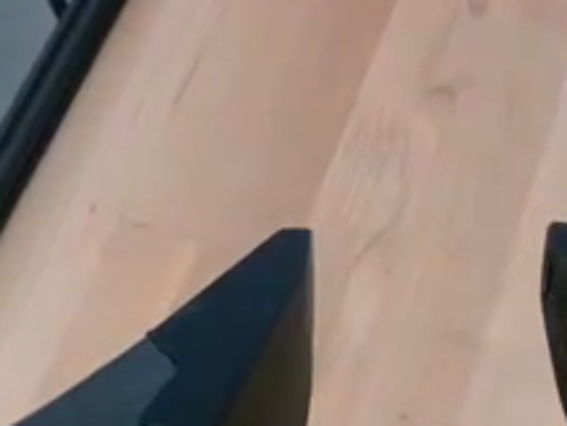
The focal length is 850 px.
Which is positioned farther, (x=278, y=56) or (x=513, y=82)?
(x=278, y=56)

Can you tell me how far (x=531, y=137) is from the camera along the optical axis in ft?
1.209

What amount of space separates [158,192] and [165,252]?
1.30 inches

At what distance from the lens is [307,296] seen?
0.301ft

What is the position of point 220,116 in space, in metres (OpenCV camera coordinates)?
(-0.031, -0.050, 0.432)

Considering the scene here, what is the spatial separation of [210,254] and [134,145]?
0.260 ft

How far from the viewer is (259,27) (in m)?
0.444

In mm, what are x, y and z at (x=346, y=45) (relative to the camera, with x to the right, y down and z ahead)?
(32, -85, 421)

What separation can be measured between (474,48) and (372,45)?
0.052m

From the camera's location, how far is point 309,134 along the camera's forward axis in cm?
41.0

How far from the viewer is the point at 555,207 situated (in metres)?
0.354

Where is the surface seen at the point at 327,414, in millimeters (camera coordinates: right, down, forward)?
(19, 81, 357)

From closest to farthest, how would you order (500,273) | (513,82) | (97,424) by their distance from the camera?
(97,424), (500,273), (513,82)

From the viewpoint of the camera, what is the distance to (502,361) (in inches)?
13.34

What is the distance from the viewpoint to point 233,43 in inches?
17.57

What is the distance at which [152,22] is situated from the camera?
47.1 cm

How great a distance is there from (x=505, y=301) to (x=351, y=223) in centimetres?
7.8

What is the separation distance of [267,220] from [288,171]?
0.086ft

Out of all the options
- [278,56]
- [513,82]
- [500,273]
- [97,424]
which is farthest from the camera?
[278,56]

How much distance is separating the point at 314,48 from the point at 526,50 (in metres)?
0.107

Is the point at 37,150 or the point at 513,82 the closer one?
the point at 513,82

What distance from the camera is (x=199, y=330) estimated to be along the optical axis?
77 millimetres

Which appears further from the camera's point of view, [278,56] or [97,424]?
[278,56]
